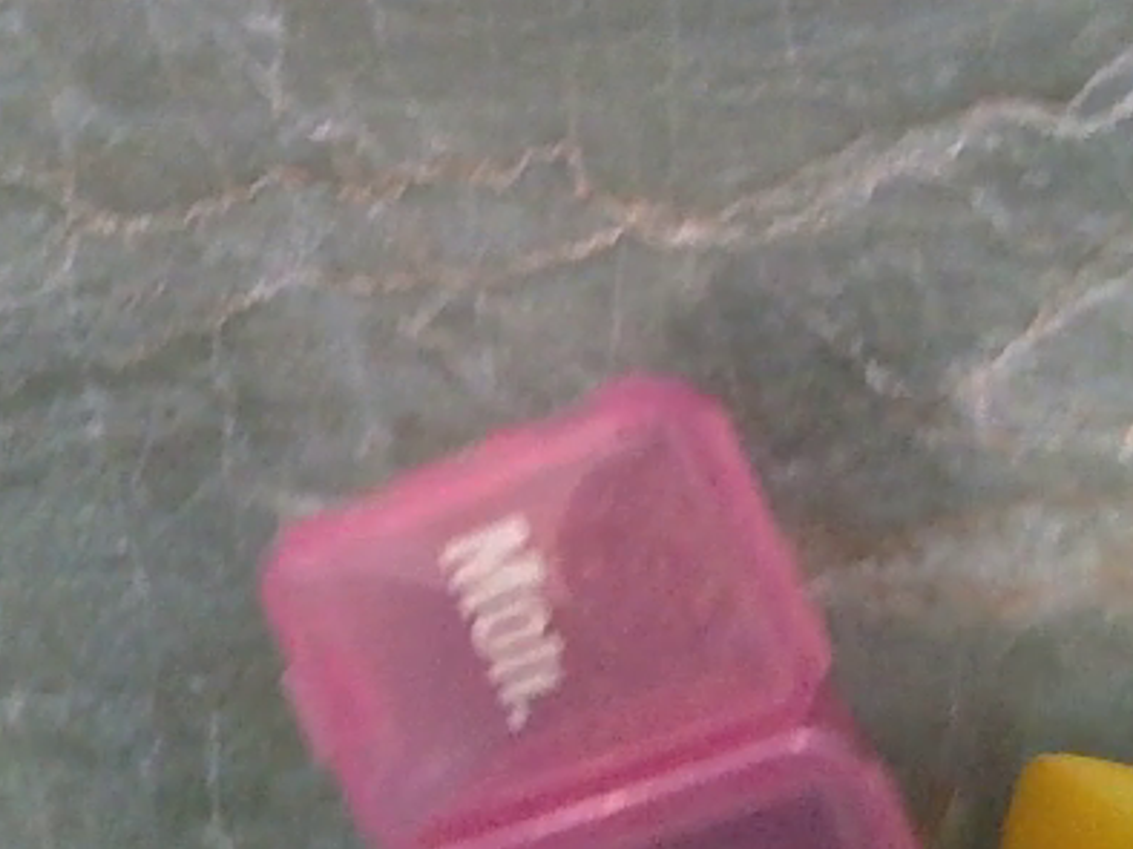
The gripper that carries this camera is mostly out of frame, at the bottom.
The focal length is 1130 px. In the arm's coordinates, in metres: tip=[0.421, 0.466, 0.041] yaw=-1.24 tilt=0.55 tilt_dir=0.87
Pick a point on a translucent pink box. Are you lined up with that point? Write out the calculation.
Translucent pink box: at (562, 611)
Where the gripper would land: (479, 808)
Offset right in the picture ≈ 0.008 m
Offset up in the picture ≈ 0.017 m
Picture right, in the arm's axes = (cos(yaw), sin(yaw)) = (cos(-1.24), sin(-1.24)) = (0.325, -0.946)
Picture up, in the arm's axes = (-sin(yaw), cos(yaw)) = (0.946, 0.325)
Move = offset right × picture right + offset up × picture up = 0.008 × (0.325, -0.946) + 0.017 × (0.946, 0.325) = (0.019, -0.002) m
Target = tip + move = (0.421, 0.466) + (0.019, -0.002) = (0.440, 0.464) m
Distance to move = √(0.019² + (-0.002)²) = 0.019 m
Lined up (within 0.02 m)? 0.019 < 0.02, so yes
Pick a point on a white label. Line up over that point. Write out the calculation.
White label: at (493, 565)
Where the gripper would land: (479, 808)
Offset right in the picture ≈ 0.003 m
Offset up in the picture ≈ 0.020 m
Picture right, in the arm's axes = (cos(yaw), sin(yaw)) = (cos(-1.24), sin(-1.24)) = (0.325, -0.946)
Picture up, in the arm's axes = (-sin(yaw), cos(yaw)) = (0.946, 0.325)
Move = offset right × picture right + offset up × picture up = 0.003 × (0.325, -0.946) + 0.020 × (0.946, 0.325) = (0.020, 0.004) m
Target = tip + move = (0.421, 0.466) + (0.020, 0.004) = (0.441, 0.470) m
Distance to move = √(0.020² + 0.004²) = 0.02040 m
Lined up already (within 0.02 m)? 0.02040 ≥ 0.02, so no
